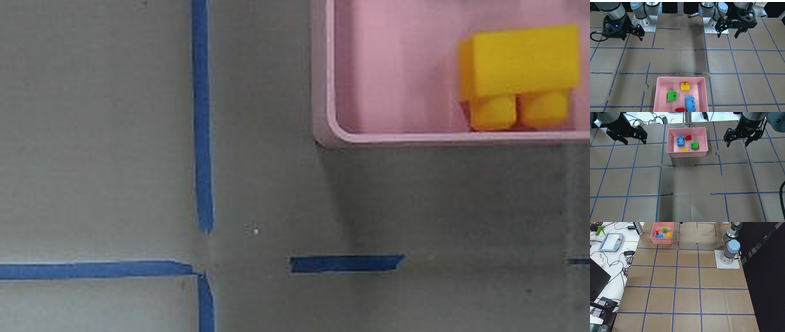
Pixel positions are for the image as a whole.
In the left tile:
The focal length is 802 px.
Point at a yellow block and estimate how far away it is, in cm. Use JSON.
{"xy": [517, 73], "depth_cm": 47.9}
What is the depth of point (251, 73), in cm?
51.6
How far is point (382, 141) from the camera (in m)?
0.424
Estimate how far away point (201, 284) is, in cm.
52.3
